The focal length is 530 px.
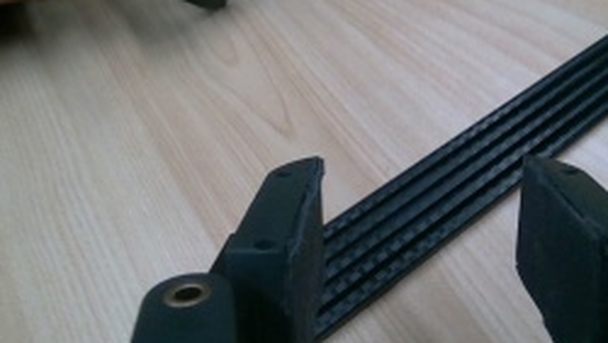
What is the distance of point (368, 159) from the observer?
177 mm

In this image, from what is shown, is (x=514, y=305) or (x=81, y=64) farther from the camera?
(x=81, y=64)

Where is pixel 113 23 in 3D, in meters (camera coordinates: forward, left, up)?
(0.259, 0.087, 0.069)

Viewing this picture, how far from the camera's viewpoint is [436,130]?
17.6 cm

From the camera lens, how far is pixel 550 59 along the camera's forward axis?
0.586ft

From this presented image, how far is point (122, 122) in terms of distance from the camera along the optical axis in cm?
21.9

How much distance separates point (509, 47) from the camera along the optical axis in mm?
187

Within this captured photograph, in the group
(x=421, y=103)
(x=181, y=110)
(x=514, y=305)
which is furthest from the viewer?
(x=181, y=110)

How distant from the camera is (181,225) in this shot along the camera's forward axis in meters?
0.184

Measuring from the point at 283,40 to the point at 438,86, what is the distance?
0.071 m

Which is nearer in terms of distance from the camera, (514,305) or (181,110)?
(514,305)

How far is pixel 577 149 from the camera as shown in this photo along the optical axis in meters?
0.157

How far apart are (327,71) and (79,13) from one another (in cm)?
13.9

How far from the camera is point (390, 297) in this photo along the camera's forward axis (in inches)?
5.89

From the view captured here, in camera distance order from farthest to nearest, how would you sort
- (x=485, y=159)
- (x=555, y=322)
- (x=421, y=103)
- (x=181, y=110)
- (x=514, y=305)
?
(x=181, y=110)
(x=421, y=103)
(x=485, y=159)
(x=514, y=305)
(x=555, y=322)

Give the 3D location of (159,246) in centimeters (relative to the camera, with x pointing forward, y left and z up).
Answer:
(18.2, 4.6, -2.5)

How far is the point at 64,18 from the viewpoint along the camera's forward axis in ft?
0.891

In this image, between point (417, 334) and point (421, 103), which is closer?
point (417, 334)

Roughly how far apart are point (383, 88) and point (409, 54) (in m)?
0.019

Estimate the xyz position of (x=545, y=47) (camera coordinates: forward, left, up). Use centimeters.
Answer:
(18.2, -8.8, 4.5)

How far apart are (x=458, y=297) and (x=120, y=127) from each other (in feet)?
0.477

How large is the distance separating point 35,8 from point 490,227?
249 millimetres

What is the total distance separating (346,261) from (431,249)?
25 mm
